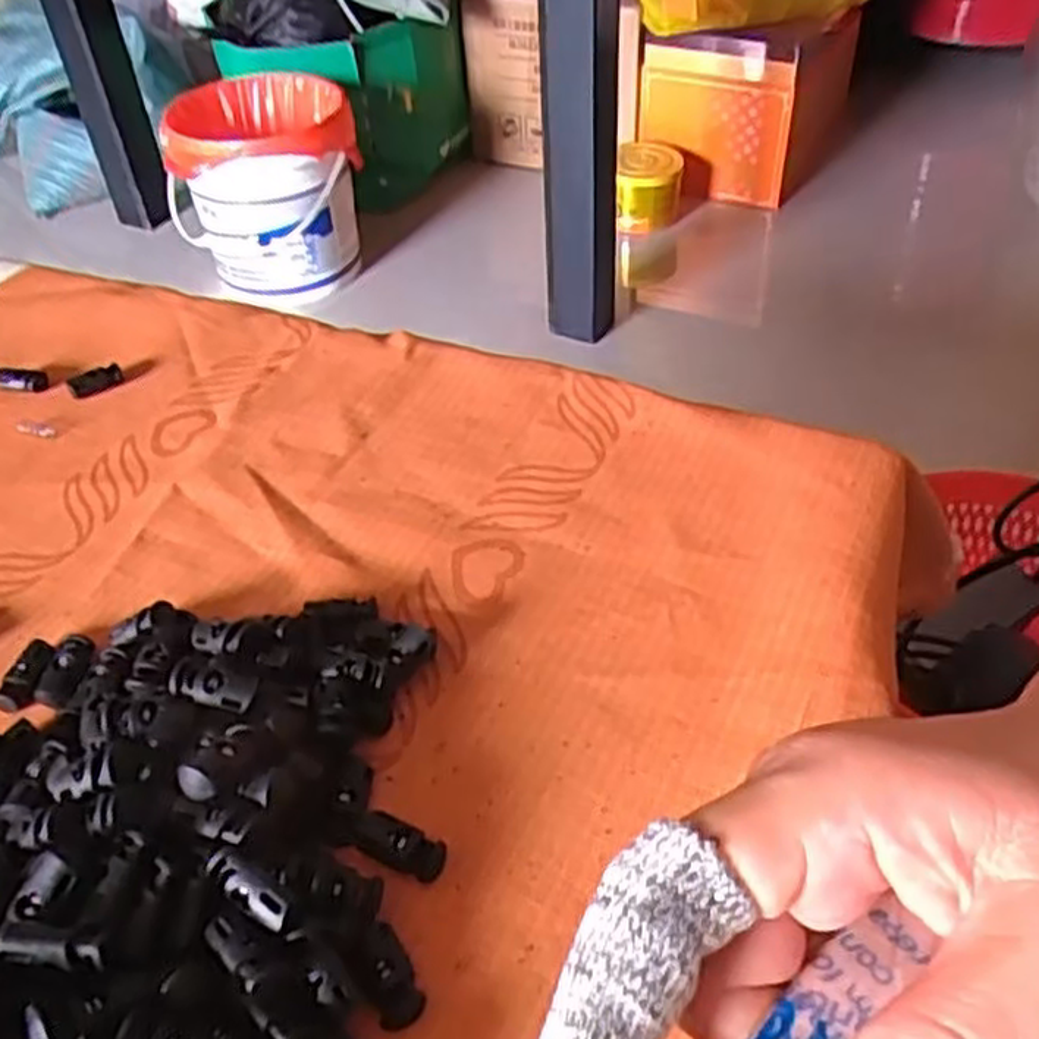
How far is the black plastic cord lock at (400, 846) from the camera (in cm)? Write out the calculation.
Edges: (358, 823), (443, 868)
Physical span: about 3.0 cm
Apparent span = sqrt((443 - 358)^2 + (868 - 823)^2) = 96 px
Focal length: about 970 px
Distance = focal length * physical span / apparent span = 970 * 3.0 / 96 = 30.3 cm
